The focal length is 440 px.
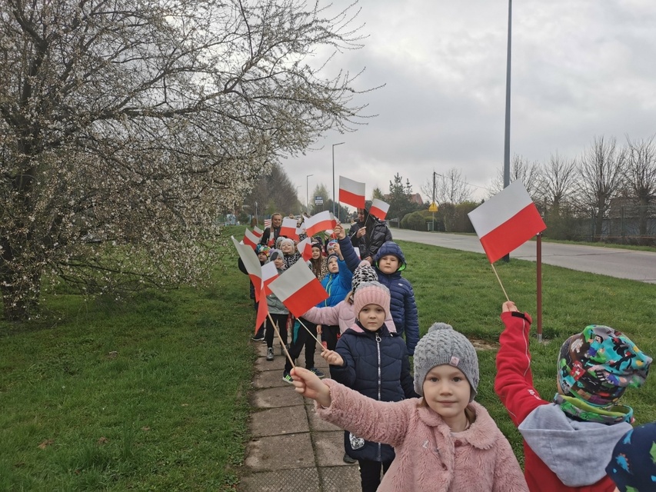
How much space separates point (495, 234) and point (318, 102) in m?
5.70

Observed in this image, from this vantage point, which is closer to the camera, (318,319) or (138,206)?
(318,319)

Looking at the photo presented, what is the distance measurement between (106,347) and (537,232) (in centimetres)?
574

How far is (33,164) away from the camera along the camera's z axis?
5953 millimetres

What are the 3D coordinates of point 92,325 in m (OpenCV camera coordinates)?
(-3.86, 1.31, 7.29)

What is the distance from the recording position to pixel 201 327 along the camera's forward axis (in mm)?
7645

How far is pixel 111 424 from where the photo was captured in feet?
12.9

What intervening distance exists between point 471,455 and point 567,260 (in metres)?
15.7

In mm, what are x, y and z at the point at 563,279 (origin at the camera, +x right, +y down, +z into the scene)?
(5684, 808, 10727)

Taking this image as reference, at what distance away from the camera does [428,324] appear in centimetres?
709

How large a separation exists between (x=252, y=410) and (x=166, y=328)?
3559 millimetres

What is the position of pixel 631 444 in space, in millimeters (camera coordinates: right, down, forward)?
(575, 377, 843)

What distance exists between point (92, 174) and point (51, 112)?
994mm

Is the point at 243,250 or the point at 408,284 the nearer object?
the point at 243,250

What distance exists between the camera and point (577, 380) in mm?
1474

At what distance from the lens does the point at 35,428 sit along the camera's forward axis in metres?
3.80

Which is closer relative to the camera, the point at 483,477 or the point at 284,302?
the point at 483,477

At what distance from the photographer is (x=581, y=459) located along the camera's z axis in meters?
1.45

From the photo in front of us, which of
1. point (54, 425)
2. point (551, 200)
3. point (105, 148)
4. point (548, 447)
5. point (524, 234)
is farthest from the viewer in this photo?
point (551, 200)

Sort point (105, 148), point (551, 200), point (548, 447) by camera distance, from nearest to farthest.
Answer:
point (548, 447) < point (105, 148) < point (551, 200)

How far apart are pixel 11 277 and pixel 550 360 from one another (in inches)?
291

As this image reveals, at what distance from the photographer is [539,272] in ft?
11.9

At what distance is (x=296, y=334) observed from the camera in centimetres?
545
